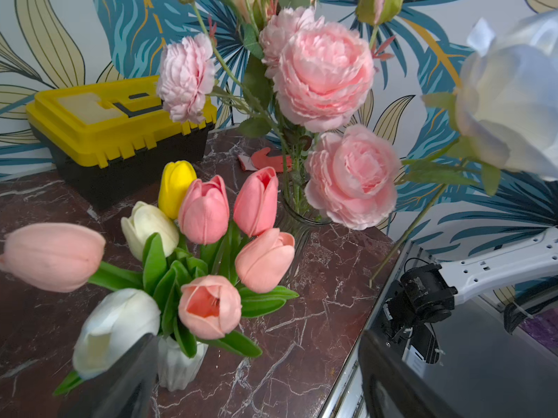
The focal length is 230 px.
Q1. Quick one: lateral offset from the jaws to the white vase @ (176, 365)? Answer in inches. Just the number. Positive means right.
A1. -3.4

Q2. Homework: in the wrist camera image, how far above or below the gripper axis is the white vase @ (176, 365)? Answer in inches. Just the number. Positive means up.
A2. -6.6

